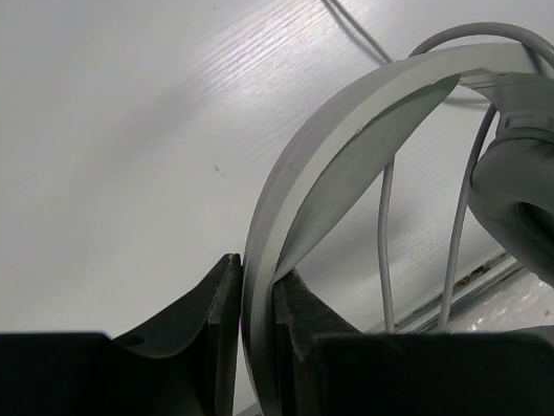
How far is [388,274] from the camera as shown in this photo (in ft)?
1.149

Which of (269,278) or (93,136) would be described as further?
(93,136)

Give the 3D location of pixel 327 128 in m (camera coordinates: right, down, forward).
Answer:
(0.014, -0.022, 0.113)

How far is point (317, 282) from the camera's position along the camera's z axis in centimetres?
35.4

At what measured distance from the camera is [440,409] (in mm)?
30

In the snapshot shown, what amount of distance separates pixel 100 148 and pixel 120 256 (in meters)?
0.093

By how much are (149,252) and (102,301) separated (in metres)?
0.059

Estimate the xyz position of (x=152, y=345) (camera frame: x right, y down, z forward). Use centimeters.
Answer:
(-2.1, 2.3, 6.9)

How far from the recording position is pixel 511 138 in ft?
0.532

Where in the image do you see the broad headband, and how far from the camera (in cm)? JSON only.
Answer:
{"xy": [296, 171], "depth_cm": 11.2}

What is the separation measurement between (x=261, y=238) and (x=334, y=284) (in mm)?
252

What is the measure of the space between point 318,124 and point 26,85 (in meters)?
0.321

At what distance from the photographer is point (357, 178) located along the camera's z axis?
0.125 metres

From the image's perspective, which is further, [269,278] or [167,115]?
[167,115]

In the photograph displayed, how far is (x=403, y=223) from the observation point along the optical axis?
35.5 cm

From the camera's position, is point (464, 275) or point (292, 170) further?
point (464, 275)

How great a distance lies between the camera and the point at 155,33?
34.2cm

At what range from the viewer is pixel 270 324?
0.117m
